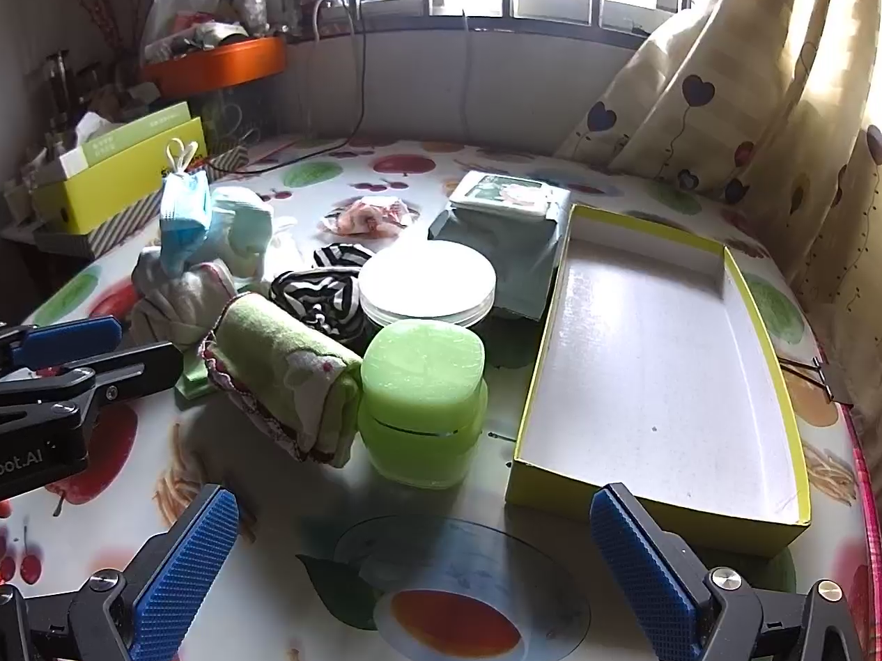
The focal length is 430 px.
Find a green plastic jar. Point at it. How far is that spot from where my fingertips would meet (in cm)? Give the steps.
Where the fingertips would meet: at (415, 483), depth ≈ 12.9 cm
Green plastic jar: at (423, 407), depth ≈ 15.5 cm
Ahead = object depth − fingertip depth = 15.5 − 12.9 = 2.6 cm
Right of the fingertips ≈ 0.3 cm
Down from the fingertips ≈ -2.1 cm
Total distance = √(ahead² + right² + down²) = √(2.6² + 0.3² + (-2.1)²) = 3.4 cm
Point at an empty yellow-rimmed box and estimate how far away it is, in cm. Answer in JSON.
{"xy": [657, 372], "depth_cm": 23.6}
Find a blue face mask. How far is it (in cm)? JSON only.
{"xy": [183, 226], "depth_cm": 22.9}
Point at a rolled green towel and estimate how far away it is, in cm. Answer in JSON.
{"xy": [288, 372], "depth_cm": 18.3}
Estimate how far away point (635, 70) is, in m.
0.442
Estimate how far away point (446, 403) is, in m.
0.154
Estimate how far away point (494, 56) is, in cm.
54.5
